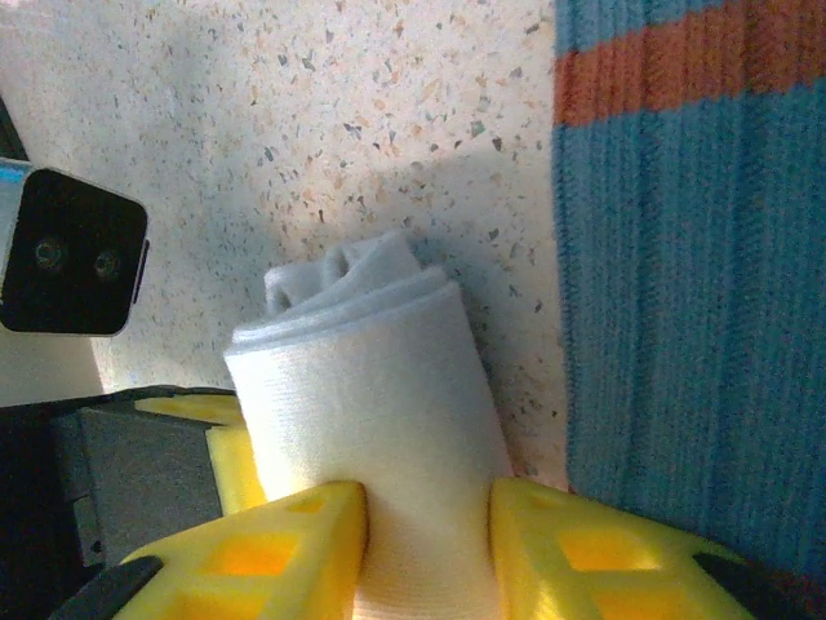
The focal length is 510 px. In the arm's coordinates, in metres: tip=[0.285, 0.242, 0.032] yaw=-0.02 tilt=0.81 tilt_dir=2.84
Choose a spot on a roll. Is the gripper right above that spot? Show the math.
Roll: at (374, 388)
Going straight down, the gripper lands at: (422, 503)
Gap right in the image ~ -0.002 m
Gap up in the image ~ 0.025 m
Image right, in the arm's axes = (cos(yaw), sin(yaw)) = (cos(-0.02), sin(-0.02)) = (1.000, -0.020)
Image up, in the arm's axes = (-sin(yaw), cos(yaw)) = (0.020, 1.000)
Move = gap right * image right + gap up * image up = -0.002 * (1.000, -0.020) + 0.025 * (0.020, 1.000) = (-0.002, 0.025) m
Goal = tip + move = (0.285, 0.242) + (-0.002, 0.025) = (0.283, 0.267) m
Length of the move = sqrt((-0.002)**2 + 0.025**2) = 0.025 m
Lined up (within 0.02 m)? 0.025 >= 0.02, so no
